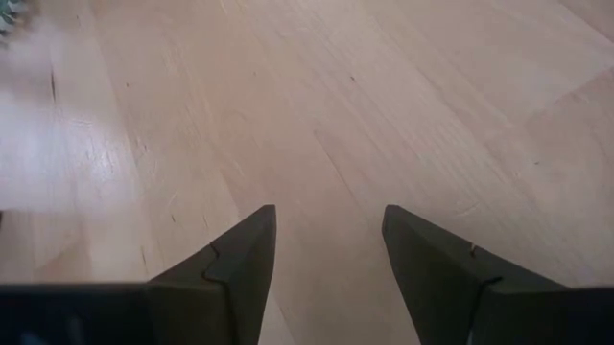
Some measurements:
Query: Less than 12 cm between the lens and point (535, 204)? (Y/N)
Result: Y
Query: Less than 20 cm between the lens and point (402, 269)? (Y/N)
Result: Y
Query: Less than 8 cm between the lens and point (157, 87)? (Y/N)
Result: N
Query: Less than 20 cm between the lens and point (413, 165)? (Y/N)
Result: Y
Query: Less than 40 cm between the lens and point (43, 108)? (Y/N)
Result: Y
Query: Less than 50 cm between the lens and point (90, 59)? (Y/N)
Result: Y
